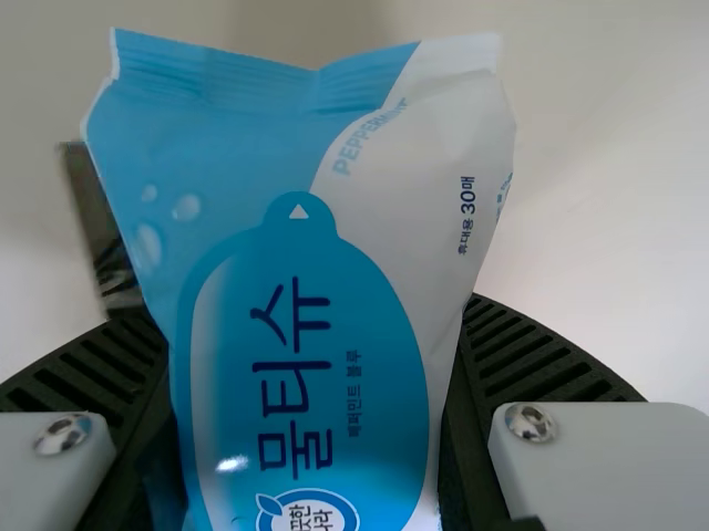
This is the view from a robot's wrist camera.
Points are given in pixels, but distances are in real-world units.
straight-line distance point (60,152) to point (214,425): 9.2 cm
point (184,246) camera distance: 7.6 cm
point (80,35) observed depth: 11.0 cm
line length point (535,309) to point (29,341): 18.3 cm
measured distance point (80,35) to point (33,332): 9.2 cm
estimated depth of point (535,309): 17.6 cm
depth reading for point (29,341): 13.8 cm
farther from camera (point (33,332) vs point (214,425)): point (33,332)
